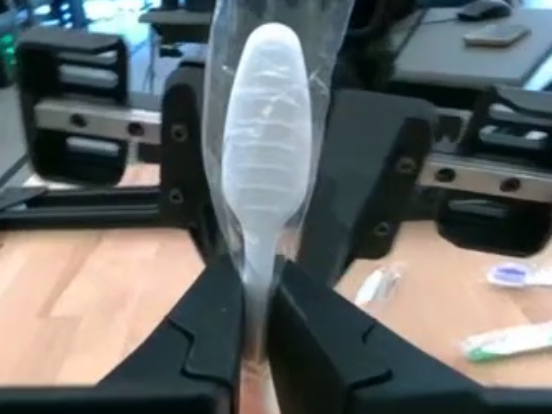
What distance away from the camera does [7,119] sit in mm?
3780

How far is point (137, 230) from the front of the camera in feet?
1.955

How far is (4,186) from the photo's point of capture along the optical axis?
2753mm

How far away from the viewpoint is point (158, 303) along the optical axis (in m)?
0.485

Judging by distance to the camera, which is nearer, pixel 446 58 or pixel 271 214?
pixel 271 214

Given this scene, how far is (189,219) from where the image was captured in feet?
0.568

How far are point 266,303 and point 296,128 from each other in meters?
0.032

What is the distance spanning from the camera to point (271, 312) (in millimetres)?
94

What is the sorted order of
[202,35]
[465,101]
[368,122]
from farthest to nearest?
[202,35], [465,101], [368,122]

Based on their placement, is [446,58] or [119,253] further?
[446,58]

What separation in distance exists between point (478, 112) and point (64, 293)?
1.418ft

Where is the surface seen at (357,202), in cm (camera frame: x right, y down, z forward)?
(2.2, -0.1, 15.6)

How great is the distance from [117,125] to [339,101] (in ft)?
0.237

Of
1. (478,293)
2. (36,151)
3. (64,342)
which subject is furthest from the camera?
(478,293)

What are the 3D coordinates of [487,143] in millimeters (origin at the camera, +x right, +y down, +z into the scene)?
(68, -21, 184)

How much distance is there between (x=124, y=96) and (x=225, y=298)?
116 millimetres

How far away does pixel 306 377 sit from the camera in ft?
0.251

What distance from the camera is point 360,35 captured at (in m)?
0.174

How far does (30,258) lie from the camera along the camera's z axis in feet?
1.808

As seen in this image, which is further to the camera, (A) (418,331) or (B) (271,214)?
(A) (418,331)

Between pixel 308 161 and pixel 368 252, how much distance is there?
0.085 meters

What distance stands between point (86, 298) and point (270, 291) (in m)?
0.441

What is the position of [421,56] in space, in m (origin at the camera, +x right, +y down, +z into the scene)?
(0.250, -0.264, 0.959)
